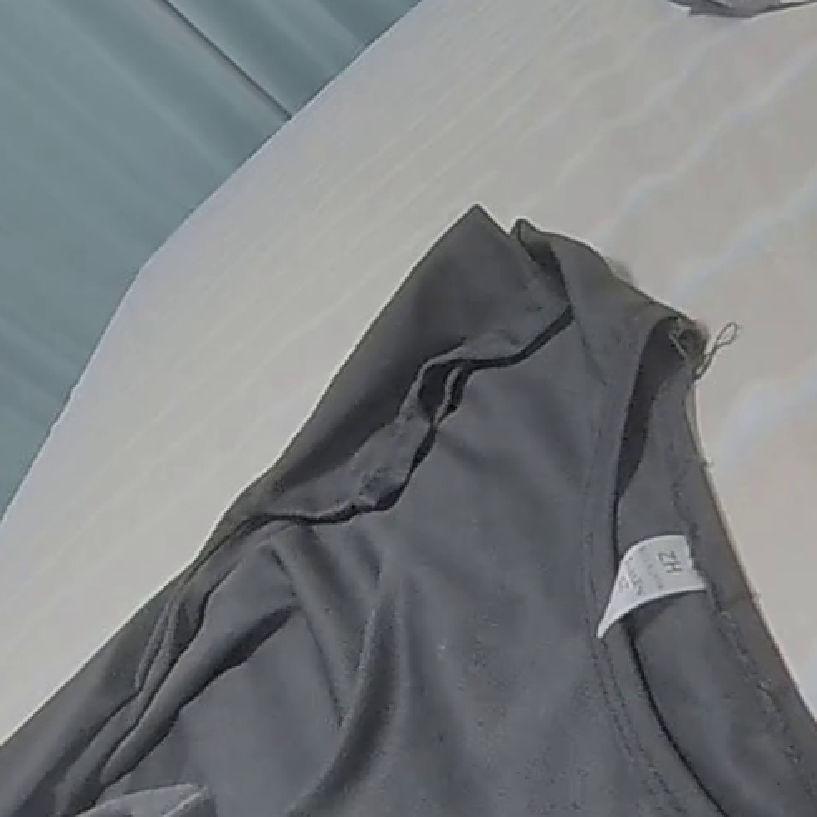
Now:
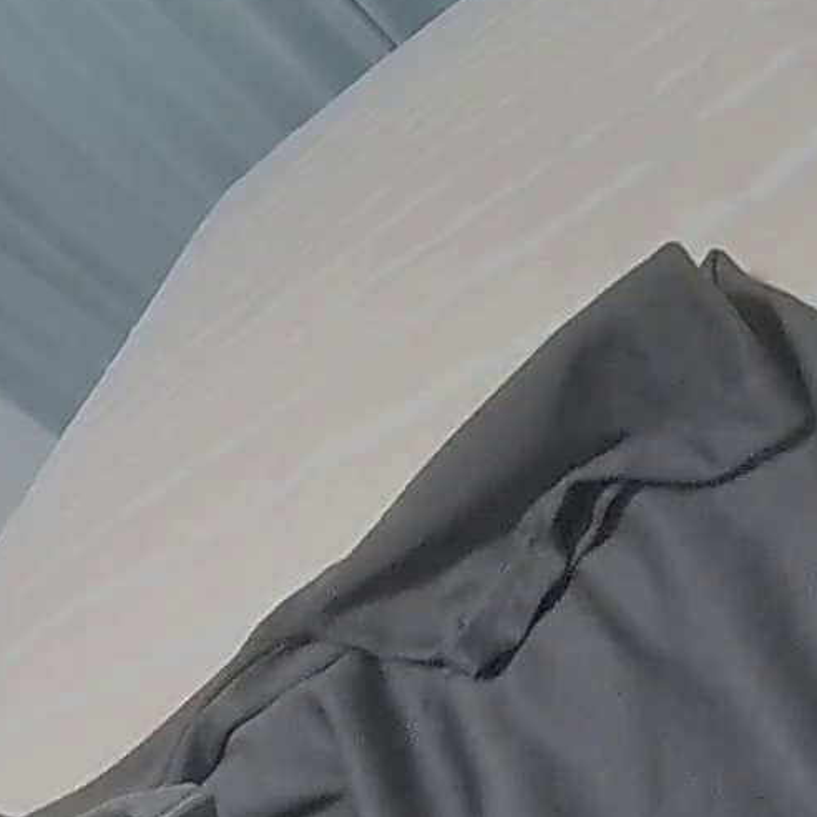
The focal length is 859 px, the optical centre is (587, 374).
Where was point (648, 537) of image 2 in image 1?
[480, 398]
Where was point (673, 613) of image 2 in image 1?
[494, 434]
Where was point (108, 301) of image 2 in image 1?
[39, 382]
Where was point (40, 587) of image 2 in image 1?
[22, 601]
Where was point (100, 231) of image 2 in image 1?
[27, 314]
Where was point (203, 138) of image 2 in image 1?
[120, 217]
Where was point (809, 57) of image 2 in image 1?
[598, 85]
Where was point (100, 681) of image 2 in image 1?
[93, 636]
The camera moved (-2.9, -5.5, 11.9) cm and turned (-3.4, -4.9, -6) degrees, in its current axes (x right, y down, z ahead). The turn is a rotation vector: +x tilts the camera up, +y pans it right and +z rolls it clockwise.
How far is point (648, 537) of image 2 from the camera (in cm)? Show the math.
Match in image 1: (480, 398)
Lens distortion: small
Corrected for the turn = (480, 398) rotated by (3.4, 4.9, 6) degrees = (555, 340)
Shift in y = 340 − 537 = -197 px
Pixels from centre = 340 − 374 = -34 px
Depth = (focal length × move down − pixels from centre × move ahead) ÷ shift = (859 × (-5.5) − (-34) × 11.9) ÷ (-197) = (-4724.5 − (-404.6)) ÷ (-197) = -4319.9 ÷ (-197) = 21.9 cm
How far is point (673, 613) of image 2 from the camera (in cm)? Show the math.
Match in image 1: (494, 434)
Lens distortion: small
Corrected for the turn = (494, 434) rotated by (3.4, 4.9, 6) degrees = (565, 377)
Shift in y = 377 − 613 = -236 px
Pixels from centre = 377 − 374 = 3 px
Depth = (focal length × move down − pixels from centre × move ahead) ÷ shift = (859 × (-5.5) − 3 × 11.9) ÷ (-236) = (-4724.5 − 35.7) ÷ (-236) = -4760.2 ÷ (-236) = 20.2 cm
